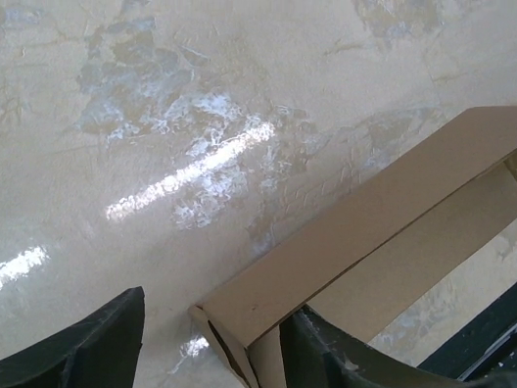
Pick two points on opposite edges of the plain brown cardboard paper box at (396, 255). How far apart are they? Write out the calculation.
Physical size ≈ 5.8 cm
Opposite edges: (351, 194), (423, 293)
Size in the image = √((423 - 351)² + (293 - 194)²) = 122 px
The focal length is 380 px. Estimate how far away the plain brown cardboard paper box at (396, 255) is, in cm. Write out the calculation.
Depth = focal length · physical size / size in the image = 380 · 5.8 / 122 = 18.1 cm
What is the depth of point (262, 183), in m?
0.265
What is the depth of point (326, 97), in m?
0.281
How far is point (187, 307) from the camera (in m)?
0.248
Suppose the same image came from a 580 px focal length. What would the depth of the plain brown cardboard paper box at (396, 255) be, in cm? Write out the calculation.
Depth = focal length · physical size / size in the image = 580 · 5.8 / 122 = 27.6 cm
